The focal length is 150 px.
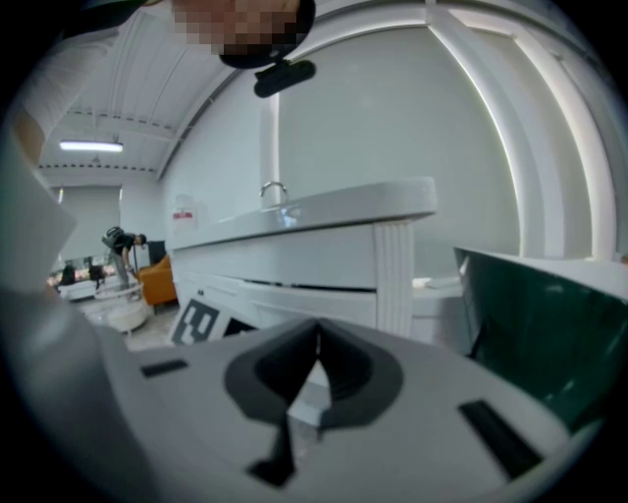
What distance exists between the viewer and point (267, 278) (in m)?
0.294

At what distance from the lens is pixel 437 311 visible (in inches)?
20.41

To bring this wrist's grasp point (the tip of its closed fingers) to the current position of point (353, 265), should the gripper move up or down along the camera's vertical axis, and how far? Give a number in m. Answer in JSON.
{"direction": "up", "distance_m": 0.028}

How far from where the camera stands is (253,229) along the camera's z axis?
27.5 cm

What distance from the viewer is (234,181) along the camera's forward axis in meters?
1.018

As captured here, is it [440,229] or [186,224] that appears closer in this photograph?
[440,229]

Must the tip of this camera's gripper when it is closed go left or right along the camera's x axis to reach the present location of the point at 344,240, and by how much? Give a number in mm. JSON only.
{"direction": "right", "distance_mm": 49}

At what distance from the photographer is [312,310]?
0.243m

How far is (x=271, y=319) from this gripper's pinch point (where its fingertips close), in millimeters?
220

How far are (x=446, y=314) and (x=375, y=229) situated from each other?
2.191 ft

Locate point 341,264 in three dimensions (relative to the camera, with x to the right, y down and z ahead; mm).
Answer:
(38, 25, 221)

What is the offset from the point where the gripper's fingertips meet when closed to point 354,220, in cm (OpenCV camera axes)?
(6.0, -9.2, 9.5)

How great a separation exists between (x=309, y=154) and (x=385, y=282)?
0.987 m

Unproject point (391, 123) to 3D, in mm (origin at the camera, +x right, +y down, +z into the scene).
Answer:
(429, -721, 649)

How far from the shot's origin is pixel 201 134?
130.7cm

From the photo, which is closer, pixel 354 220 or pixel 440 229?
pixel 354 220

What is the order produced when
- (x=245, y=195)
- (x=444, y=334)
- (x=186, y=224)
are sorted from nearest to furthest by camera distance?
1. (x=444, y=334)
2. (x=245, y=195)
3. (x=186, y=224)

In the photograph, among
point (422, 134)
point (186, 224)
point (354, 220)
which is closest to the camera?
point (354, 220)

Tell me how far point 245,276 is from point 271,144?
1075 mm

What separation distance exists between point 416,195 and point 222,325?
258 mm

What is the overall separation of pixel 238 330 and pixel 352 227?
0.613ft

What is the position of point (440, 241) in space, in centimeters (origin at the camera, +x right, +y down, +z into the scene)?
(64.4, -3.8, 64.2)

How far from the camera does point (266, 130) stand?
0.906 metres

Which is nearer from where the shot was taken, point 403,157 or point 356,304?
point 356,304

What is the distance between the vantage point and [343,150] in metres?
0.797

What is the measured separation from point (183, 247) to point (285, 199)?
28.66 inches

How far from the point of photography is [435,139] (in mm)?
564
